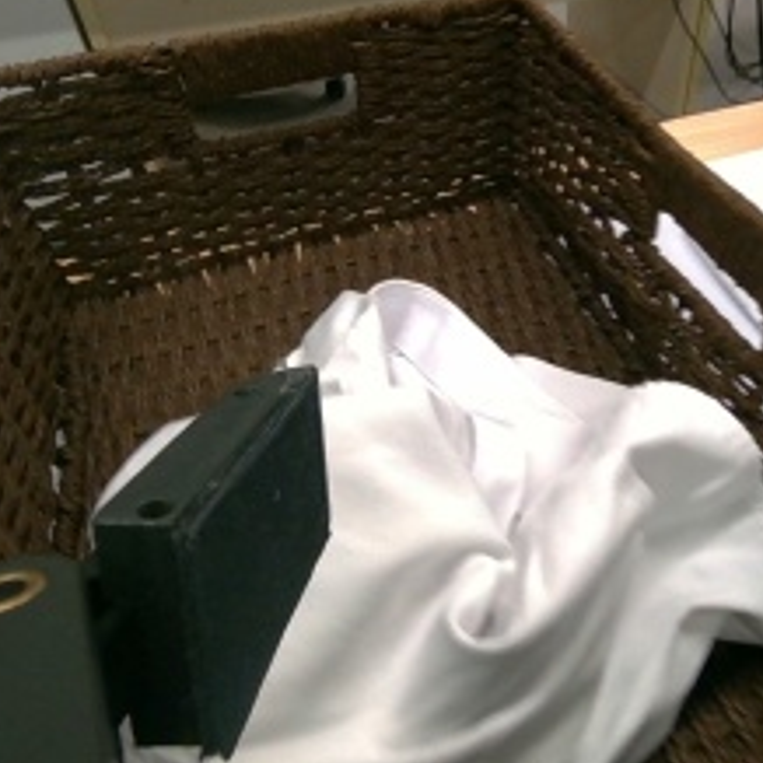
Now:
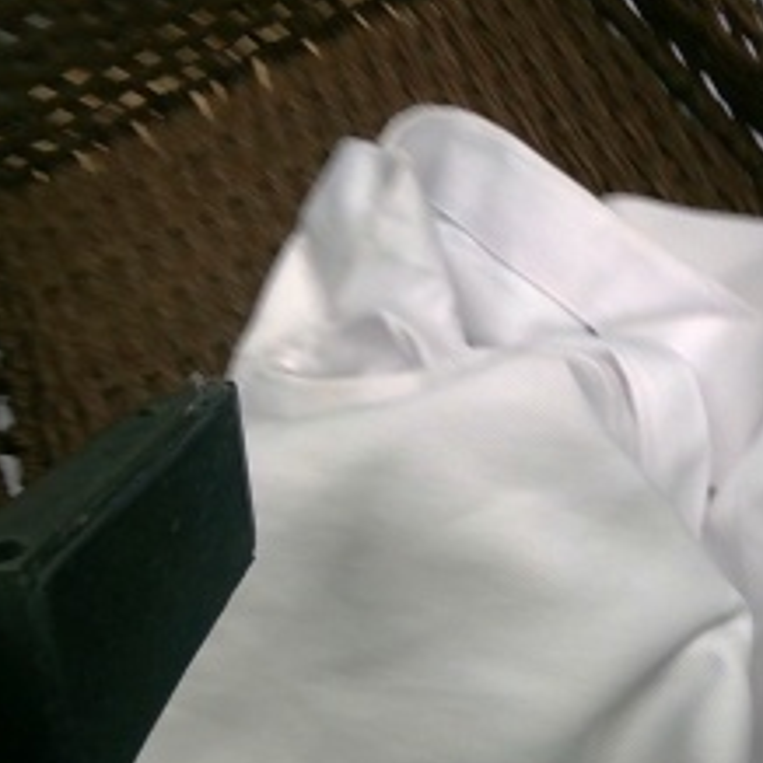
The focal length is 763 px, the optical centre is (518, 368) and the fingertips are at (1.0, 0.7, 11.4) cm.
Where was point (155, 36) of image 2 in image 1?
[236, 217]
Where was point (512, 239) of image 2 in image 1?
[441, 368]
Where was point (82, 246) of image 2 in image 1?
[144, 341]
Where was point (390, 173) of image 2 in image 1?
[364, 306]
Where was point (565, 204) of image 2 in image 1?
[480, 351]
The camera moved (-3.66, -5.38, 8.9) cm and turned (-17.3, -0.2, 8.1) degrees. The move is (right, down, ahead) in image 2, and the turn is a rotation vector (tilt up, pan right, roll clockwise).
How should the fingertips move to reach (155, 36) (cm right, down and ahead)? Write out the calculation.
In image 1: (236, 217)
Lens distortion: small
Corrected for the turn = (236, 217) rotated by (17.3, 0.2, -8.1) degrees = (171, 3)
Parallax in y = 3 - 36 = -33 px
Pixels from centre = 3 - 368 = -365 px
Depth = (focal length × move down - pixels from centre × move ahead) / parallax = (763 × (-5.38) - (-365) × 8.9) / (-33) = (-4104.94 - (-3248.5)) / (-33) = -856.44 / (-33) = 26.0 cm
Right of the camera = (x - centre x) × depth / focal length = (155 - 518) × 26.0 / 763 = -12.4 cm
Down from the camera = (y - centre y) × depth / focal length = (36 - 368) × 26.0 / 763 = -11.3 cm
From the fingertips = (right, down, depth) - fingertips = (-12.4, -11.3, 26.0) - (1.0, 0.7, 11.4) = (-13.4, -12.0, 14.6) cm
Would the fingertips close on that exact spot? no
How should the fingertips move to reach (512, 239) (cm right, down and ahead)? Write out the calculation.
In image 1: (441, 368)
Lens distortion: small
Corrected for the turn = (441, 368) rotated by (17.3, 0.2, -8.1) degrees = (424, 143)
Parallax in y = 143 - 239 = -96 px
Pixels from centre = 143 - 368 = -225 px
Depth = (focal length × move down - pixels from centre × move ahead) / parallax = (763 × (-5.38) - (-225) × 8.9) / (-96) = (-4104.94 - (-2002.5)) / (-96) = -2102.44 / (-96) = 21.9 cm
Right of the camera = (x - centre x) × depth / focal length = (512 - 518) × 21.9 / 763 = -0.2 cm
Down from the camera = (y - centre y) × depth / focal length = (239 - 368) × 21.9 / 763 = -3.7 cm
From the fingertips = (right, down, depth) - fingertips = (-0.2, -3.7, 21.9) - (1.0, 0.7, 11.4) = (-1.2, -4.4, 10.5) cm
Would the fingertips close on that exact spot? no
